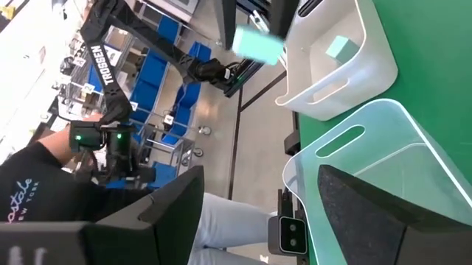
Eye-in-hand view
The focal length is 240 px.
Q1. Align with the white bin at <335, 96>: left or right? Answer in a sentence.
A1. To center on the white bin at <335, 96>, the arm must translate right.

Q2. what's the forward distance to the white bin at <335, 96> from the fingertips along the gripper's axis
A rough figure will do. Answer in a sentence.
A2. To be level with the white bin at <335, 96>, the gripper must still advance 190 mm.

